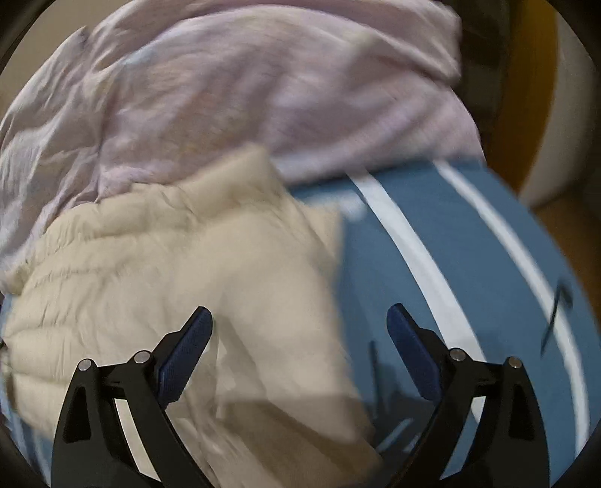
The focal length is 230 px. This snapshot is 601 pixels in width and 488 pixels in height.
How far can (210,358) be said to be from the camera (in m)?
0.113

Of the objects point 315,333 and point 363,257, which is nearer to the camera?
point 315,333

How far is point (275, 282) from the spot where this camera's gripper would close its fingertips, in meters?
0.021

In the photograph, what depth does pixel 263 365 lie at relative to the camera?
0.108 metres

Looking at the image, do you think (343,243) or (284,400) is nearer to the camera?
(284,400)

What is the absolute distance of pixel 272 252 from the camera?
5.79 inches

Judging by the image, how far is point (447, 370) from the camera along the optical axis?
61mm

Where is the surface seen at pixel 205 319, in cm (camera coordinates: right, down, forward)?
(-4.7, 3.8, 10.5)

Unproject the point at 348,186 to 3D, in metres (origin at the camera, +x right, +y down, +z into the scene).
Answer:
(0.056, -0.066, 0.254)

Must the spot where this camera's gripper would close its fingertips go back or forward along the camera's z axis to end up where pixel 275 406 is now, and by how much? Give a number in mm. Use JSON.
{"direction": "back", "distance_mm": 34}

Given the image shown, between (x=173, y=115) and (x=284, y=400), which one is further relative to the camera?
(x=173, y=115)

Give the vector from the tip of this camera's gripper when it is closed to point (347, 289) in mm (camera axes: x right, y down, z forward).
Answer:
(36, -1, 46)

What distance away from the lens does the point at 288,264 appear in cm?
14.0

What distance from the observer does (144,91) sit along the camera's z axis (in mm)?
165

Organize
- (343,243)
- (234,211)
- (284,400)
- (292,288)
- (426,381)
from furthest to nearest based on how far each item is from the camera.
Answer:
(343,243) > (234,211) > (292,288) > (284,400) > (426,381)

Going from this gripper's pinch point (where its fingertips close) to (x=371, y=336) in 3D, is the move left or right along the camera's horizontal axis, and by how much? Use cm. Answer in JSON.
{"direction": "right", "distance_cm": 5.0}

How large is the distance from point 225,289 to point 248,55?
8.10 inches

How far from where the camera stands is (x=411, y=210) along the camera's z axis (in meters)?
0.222

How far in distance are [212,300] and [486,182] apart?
0.366 m

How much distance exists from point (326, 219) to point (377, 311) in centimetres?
8.4

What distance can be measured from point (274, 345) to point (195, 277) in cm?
7.4

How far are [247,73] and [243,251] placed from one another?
0.552ft

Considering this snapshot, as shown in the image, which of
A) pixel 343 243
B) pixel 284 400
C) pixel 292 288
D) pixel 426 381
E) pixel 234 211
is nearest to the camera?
pixel 426 381

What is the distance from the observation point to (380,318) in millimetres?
157

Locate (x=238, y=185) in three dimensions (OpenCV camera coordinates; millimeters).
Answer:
(-48, -47, 175)

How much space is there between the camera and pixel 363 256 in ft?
0.635

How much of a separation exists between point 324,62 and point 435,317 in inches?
9.40
